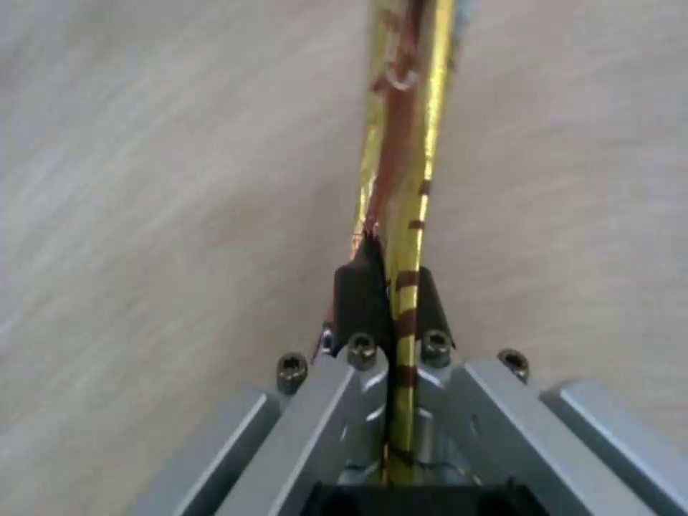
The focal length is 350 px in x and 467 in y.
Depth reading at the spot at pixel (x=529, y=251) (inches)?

Roughly 6.7 inches.

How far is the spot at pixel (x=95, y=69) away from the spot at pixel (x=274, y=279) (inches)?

Roughly 4.8 inches.

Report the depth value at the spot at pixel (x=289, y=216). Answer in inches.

Roughly 6.4 inches.

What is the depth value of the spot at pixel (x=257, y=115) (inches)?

Roughly 6.8 inches.

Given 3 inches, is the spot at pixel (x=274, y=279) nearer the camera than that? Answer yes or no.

No.

